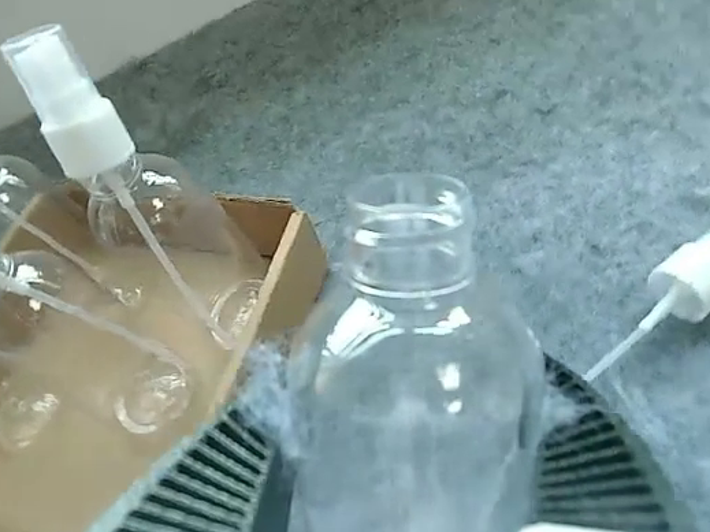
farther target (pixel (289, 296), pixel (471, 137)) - Pixel (471, 137)
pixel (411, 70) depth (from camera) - 33 cm
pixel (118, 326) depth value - 29 cm
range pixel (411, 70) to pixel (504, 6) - 6 cm
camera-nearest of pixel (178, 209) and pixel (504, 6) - Pixel (178, 209)
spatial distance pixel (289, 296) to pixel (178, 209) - 6 cm
